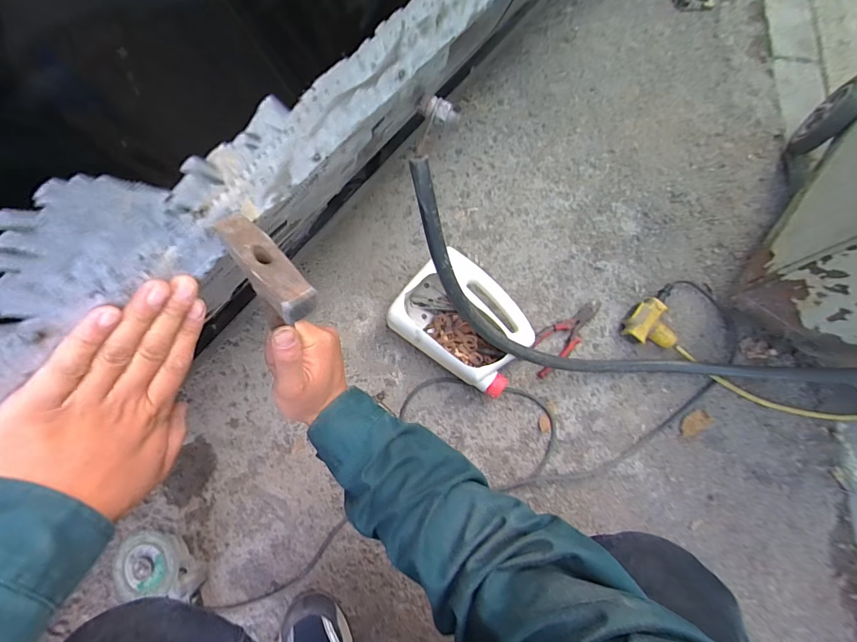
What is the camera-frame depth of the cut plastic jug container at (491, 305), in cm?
69.1
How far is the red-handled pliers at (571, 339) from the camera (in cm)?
72.1
